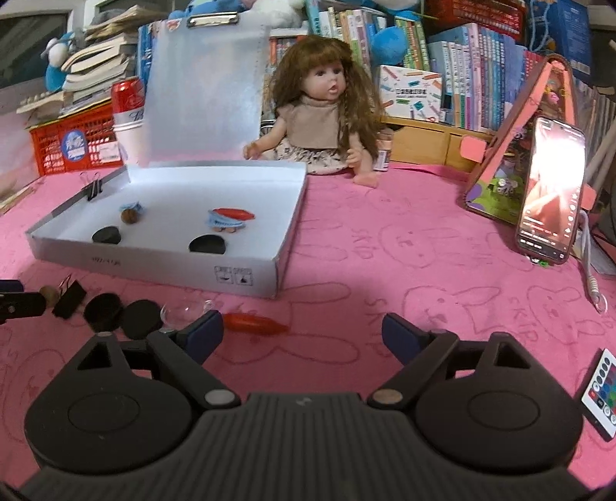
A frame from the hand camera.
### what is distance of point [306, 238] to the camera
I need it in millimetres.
That's 280 mm.

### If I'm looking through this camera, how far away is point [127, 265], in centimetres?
It's about 20.3 cm away.

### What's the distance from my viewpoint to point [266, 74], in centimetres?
Point [266, 74] sits about 43.3 cm away.

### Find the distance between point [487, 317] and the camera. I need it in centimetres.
It's 19.0 cm away.

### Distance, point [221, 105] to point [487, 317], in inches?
Approximately 19.1 in.

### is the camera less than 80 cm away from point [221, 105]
yep

